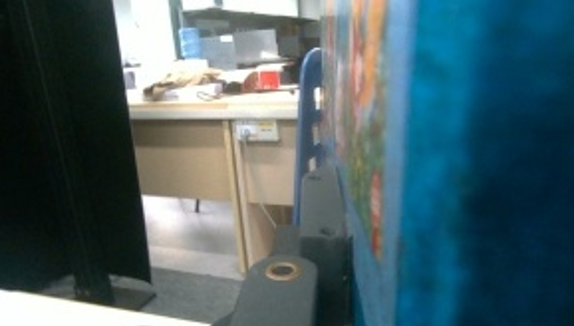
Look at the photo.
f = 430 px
Input: Tell me the distance from the camera to the point at x=96, y=12.
Output: Around 136 centimetres.
Input: What's the camera depth reading for the point at x=203, y=24?
Output: Around 424 centimetres.
Input: camera to the point at x=237, y=209 distance pls
Output: Around 176 centimetres.
Input: Depth reading at the point at x=60, y=273?
Output: Around 153 centimetres.
Input: Find the real distance, not the image one, between the point at x=145, y=56 and the point at x=203, y=24.
Output: Around 71 centimetres.
